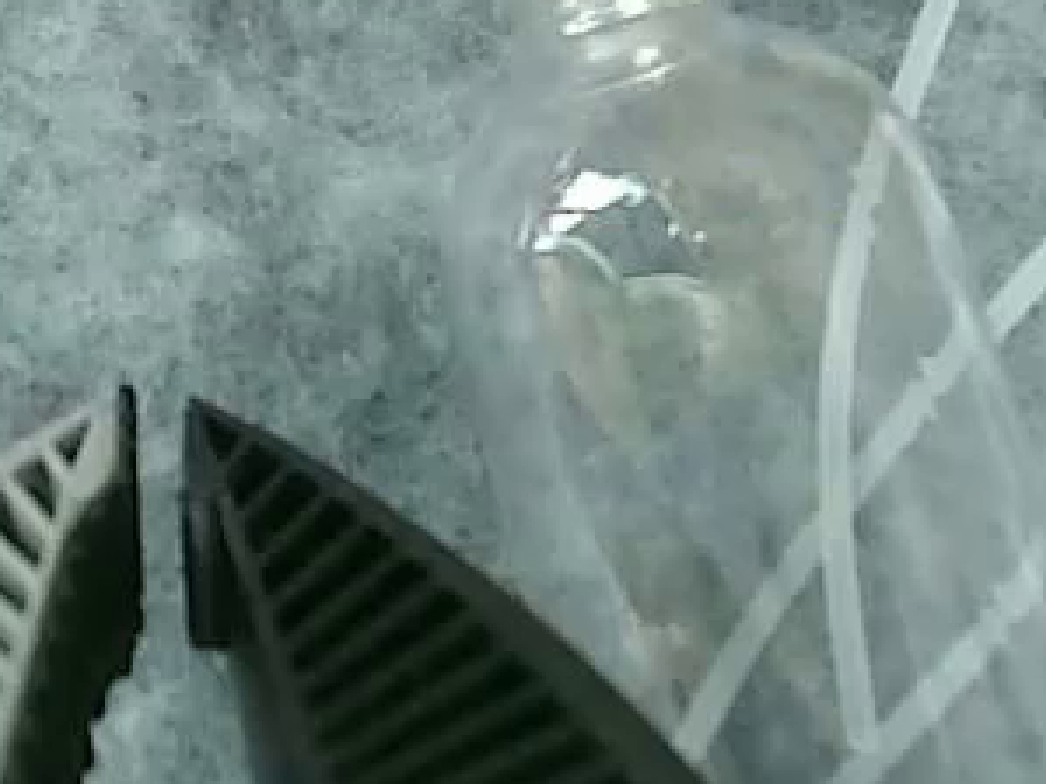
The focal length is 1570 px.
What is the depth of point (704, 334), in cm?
15.5
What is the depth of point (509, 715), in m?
0.096
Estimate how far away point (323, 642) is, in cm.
10.6
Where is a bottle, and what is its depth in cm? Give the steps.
Position in the image: (676, 155)
Opposite edges: (608, 580), (1018, 439)
Size in pixels = √((1018 − 608)² + (580 − 439)²) = 434 px
Real size ≈ 4.2 cm
Distance = focal length × real size ÷ size in pixels = 1570 × 4.2 ÷ 434 = 15.2 cm
